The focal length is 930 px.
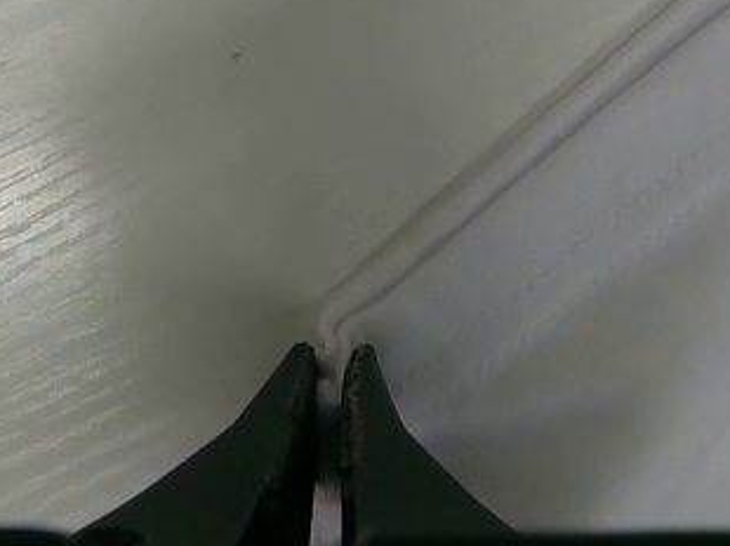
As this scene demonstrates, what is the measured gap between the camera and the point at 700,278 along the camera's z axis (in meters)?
0.16

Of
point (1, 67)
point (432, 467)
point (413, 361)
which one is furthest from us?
point (413, 361)

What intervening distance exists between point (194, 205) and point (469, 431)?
2.38 inches

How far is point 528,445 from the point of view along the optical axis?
16.1cm

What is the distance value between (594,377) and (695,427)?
2.2 centimetres

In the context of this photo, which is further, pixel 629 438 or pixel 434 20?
pixel 629 438

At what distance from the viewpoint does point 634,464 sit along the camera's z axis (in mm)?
165

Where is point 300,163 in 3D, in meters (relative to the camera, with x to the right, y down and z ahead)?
(-0.010, -0.017, 0.142)

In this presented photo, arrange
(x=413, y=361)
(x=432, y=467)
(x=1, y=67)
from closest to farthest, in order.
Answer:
(x=432, y=467), (x=1, y=67), (x=413, y=361)

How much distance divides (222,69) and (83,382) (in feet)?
0.18

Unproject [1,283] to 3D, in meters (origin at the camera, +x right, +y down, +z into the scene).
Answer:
(-0.056, 0.002, 0.141)

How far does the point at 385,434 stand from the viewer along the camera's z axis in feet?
0.34

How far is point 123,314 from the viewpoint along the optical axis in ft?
0.48

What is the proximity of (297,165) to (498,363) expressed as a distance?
48 mm

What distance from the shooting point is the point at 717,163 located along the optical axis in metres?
0.15

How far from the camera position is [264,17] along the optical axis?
0.14 m

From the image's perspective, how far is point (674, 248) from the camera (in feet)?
0.51

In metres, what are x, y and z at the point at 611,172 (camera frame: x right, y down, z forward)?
(0.040, -0.016, 0.149)

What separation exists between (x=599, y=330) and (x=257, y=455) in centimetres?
7.9

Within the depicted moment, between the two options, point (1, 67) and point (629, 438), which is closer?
point (1, 67)

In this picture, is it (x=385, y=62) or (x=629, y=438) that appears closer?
(x=385, y=62)

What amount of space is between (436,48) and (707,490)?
9.5 centimetres

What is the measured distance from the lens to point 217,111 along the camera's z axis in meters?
0.14
